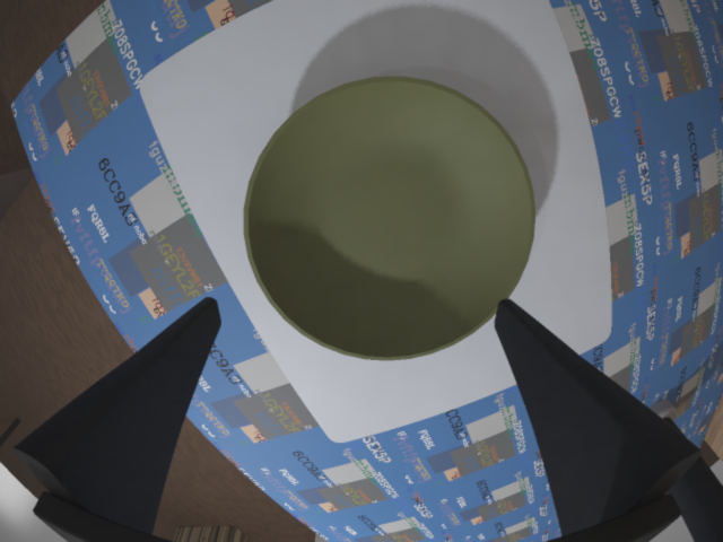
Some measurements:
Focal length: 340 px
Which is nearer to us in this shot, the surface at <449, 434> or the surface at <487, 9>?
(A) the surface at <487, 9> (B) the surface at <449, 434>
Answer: (A)
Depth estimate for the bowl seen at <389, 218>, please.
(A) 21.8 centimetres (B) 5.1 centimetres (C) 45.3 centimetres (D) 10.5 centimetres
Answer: (A)
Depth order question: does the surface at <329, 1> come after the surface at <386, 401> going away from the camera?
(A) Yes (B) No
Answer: (B)
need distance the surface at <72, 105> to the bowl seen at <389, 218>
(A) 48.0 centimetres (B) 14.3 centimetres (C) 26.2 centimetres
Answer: (C)
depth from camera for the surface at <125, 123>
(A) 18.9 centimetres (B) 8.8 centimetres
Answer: (A)
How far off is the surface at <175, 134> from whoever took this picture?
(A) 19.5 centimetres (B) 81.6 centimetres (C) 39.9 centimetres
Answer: (A)
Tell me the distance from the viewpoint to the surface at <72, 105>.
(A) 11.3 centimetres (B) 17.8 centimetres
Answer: (B)
